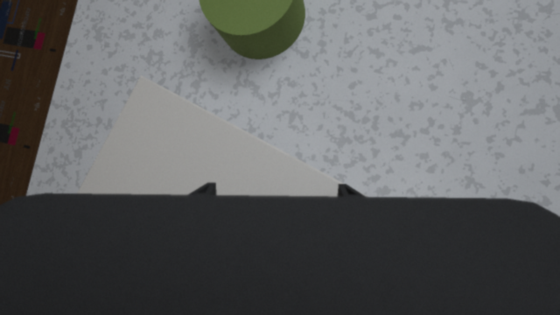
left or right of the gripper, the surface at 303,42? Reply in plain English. To bring the tool in line with the surface at 303,42, nudge it right.
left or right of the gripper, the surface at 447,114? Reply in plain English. To bring the tool in line with the surface at 447,114, nudge it right.
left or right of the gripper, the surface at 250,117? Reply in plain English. To bring the tool in line with the surface at 250,117, nudge it left.
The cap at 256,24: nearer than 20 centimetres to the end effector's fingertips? Yes.
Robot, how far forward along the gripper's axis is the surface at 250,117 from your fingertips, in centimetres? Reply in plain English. Depth-wise, along the approach, the surface at 250,117 lies in front of the fingers by 7.8 centimetres.
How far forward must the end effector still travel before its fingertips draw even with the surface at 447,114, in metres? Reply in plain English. The remaining forward travel before the fingers are even with the surface at 447,114 is 0.059 metres.
